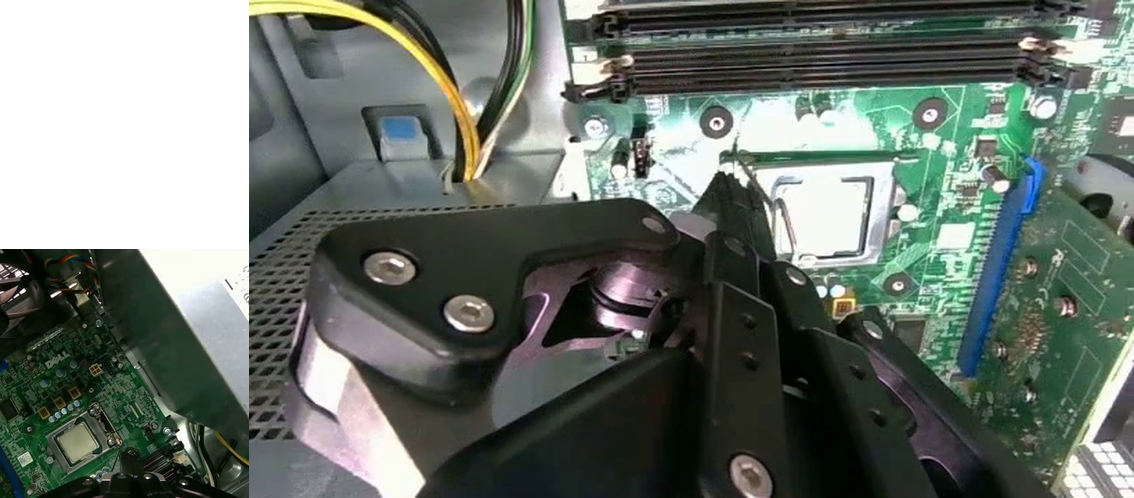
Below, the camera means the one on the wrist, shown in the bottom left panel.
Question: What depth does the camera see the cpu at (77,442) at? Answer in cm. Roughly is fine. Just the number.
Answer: 20

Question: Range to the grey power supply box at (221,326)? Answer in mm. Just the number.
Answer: 74

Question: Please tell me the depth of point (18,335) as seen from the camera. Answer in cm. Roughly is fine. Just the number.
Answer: 16

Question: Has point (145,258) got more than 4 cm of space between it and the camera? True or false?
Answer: true

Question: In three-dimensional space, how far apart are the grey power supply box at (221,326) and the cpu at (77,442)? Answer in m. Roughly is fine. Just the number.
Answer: 0.17

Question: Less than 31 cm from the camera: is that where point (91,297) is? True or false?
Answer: true

